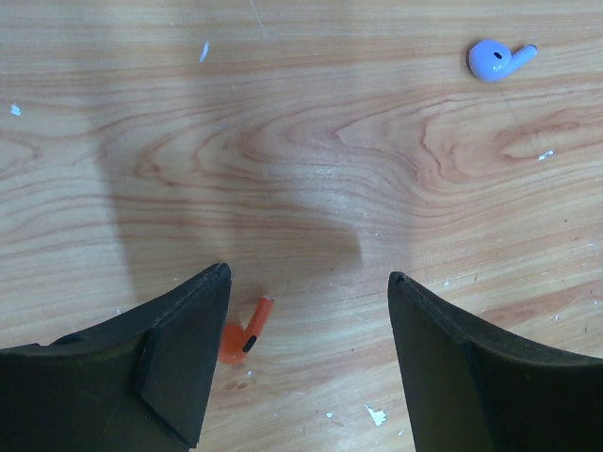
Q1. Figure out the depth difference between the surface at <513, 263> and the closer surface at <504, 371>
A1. Depth difference is 0.136 m.

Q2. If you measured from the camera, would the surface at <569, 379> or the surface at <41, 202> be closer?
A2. The surface at <569, 379> is closer to the camera.

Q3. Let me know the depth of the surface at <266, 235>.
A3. It's about 0.153 m away.

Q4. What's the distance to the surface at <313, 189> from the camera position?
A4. About 0.153 m from the camera.

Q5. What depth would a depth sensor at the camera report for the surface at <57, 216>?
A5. I'd estimate 0.129 m.

